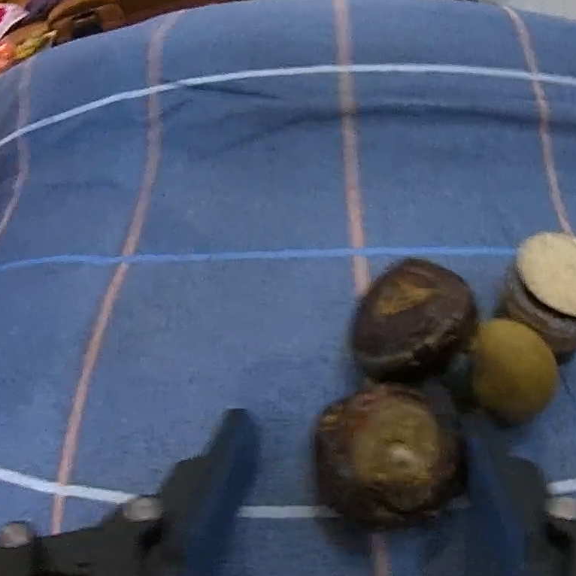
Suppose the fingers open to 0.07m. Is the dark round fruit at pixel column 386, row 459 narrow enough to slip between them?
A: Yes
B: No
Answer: A
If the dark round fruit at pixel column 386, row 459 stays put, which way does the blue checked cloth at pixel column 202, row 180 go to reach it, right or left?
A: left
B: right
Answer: B
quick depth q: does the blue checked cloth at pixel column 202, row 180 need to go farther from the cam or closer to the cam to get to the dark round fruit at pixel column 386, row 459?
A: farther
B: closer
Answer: B
